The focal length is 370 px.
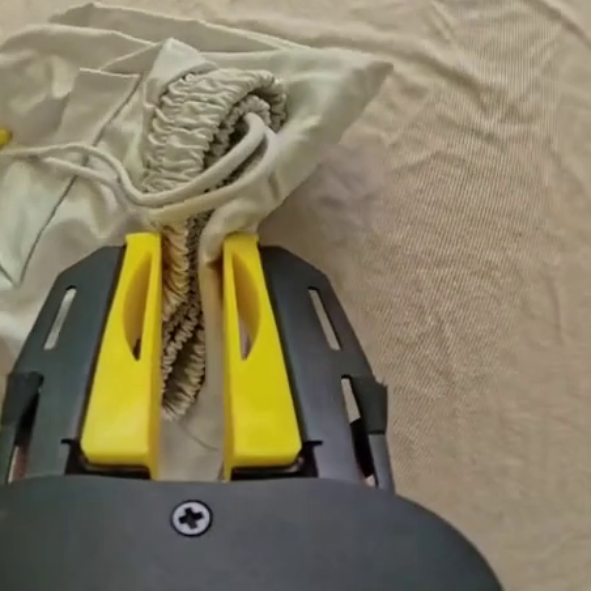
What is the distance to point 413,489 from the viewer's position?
0.177 meters

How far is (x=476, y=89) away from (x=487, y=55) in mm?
25

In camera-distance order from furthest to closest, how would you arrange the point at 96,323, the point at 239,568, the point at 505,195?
the point at 505,195 > the point at 96,323 > the point at 239,568

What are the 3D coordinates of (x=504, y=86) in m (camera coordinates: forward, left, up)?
(0.170, -0.123, 0.105)

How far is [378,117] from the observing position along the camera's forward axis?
18.7cm

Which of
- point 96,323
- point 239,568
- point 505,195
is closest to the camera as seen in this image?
point 239,568

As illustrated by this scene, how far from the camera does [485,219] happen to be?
17.3 cm

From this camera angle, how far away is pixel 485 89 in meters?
0.172

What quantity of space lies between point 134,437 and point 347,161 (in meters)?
0.172

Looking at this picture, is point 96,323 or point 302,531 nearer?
point 302,531

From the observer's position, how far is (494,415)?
0.549 feet

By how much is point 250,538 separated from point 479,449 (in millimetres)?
160

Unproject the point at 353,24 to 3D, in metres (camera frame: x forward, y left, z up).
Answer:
(0.193, -0.047, 0.164)

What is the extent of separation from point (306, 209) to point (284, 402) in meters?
0.139

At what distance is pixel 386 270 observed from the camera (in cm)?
18.5

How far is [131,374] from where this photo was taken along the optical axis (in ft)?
0.228

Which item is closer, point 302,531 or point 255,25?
point 302,531

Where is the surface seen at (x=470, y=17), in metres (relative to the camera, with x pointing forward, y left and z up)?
(0.173, -0.118, 0.155)

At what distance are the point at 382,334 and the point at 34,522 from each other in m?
0.165

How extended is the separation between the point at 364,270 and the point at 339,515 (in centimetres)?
14.4

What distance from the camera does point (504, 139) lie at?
0.558 ft

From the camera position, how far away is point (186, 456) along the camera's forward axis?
0.189 metres

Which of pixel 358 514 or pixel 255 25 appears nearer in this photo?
pixel 358 514
